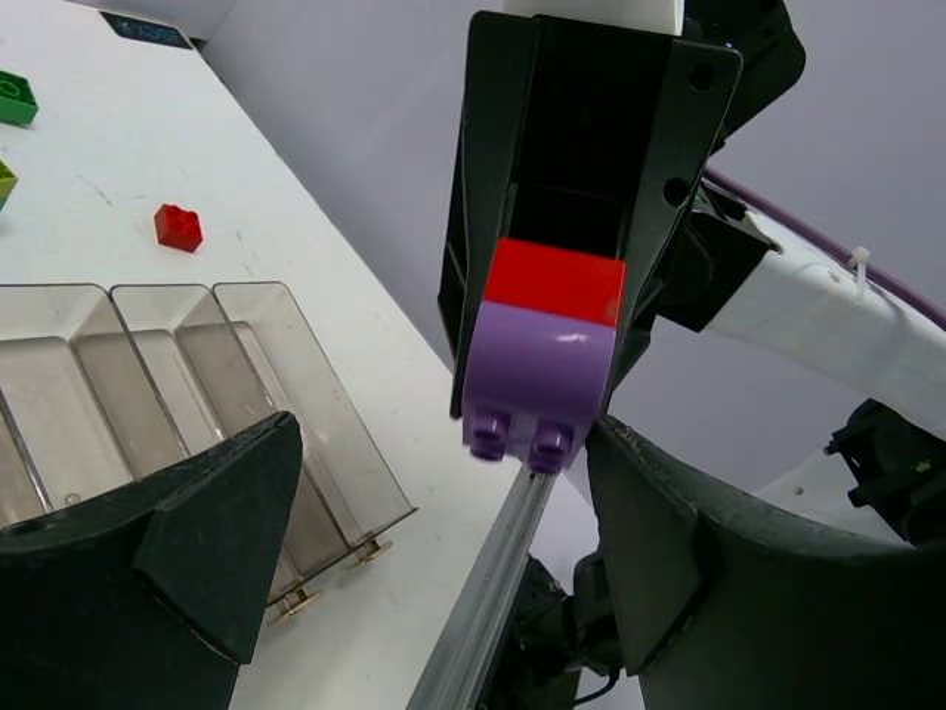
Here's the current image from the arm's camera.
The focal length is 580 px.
Would a person facing the camera need to reach to their right to get the small dark green lego at pixel (x=21, y=92)? Answer: yes
If the purple lego at pixel (x=540, y=366) stays put and the small dark green lego at pixel (x=21, y=92) is nudged so they separate, which way is the small dark green lego at pixel (x=21, y=92) nudged, right or left, as the camera sees it? Answer: left
If this scene were split into depth-ordered layers for compositing, would the layer for the purple lego at pixel (x=540, y=366) sit below the layer for the small dark green lego at pixel (x=21, y=92)? Answer: no
In a camera frame with z pointing forward, is the z-offset from the small dark green lego at pixel (x=21, y=92) to the purple lego at pixel (x=540, y=366) positive or negative? Answer: negative
